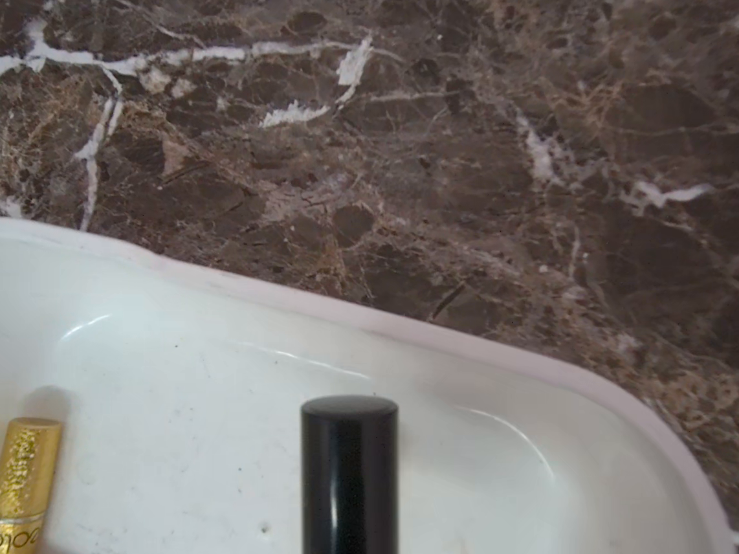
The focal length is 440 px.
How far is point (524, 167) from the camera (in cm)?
17.5
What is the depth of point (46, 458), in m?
0.174
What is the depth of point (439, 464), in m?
0.166
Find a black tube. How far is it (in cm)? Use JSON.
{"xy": [348, 424], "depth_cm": 7.8}
